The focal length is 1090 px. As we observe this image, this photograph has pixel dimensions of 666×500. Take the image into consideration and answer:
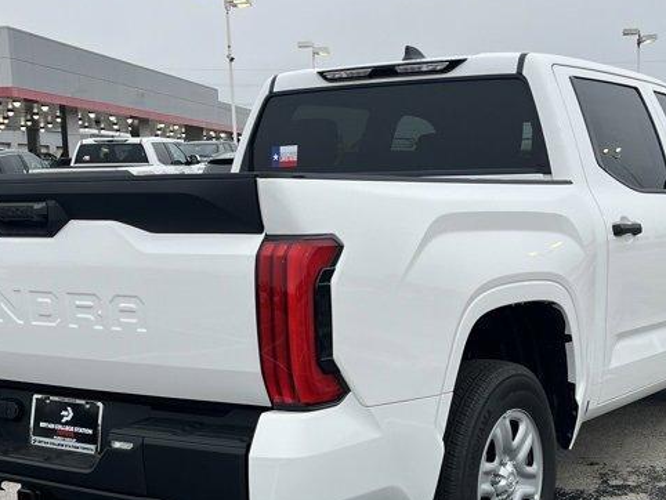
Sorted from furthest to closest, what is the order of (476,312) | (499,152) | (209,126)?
1. (209,126)
2. (499,152)
3. (476,312)

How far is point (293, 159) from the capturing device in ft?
17.4

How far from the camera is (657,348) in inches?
194

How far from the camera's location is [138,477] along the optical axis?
10.4 ft

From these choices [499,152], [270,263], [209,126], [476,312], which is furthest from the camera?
[209,126]

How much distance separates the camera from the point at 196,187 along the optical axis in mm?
3009

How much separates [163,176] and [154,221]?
146mm

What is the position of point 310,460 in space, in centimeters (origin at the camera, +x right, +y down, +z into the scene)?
(-6, 58, 295)

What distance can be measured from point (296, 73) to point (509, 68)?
1.19 meters

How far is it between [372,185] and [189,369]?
0.75 metres

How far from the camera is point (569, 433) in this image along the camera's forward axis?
14.3 feet

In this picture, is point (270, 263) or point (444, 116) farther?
point (444, 116)

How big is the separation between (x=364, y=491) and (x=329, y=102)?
253 centimetres

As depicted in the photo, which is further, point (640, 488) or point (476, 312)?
point (640, 488)

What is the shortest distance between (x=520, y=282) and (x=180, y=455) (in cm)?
135

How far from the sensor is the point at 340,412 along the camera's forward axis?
3.06 metres

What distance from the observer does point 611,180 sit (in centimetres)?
467

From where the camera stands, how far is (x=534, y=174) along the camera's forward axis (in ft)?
14.6

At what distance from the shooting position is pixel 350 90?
16.9ft

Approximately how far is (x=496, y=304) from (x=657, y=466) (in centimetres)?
235

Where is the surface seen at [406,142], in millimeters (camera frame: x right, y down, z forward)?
(327, -467, 4874)

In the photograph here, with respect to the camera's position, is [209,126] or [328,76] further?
[209,126]

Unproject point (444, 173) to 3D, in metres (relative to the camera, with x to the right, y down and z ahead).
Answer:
(0.48, -0.33, 4.72)
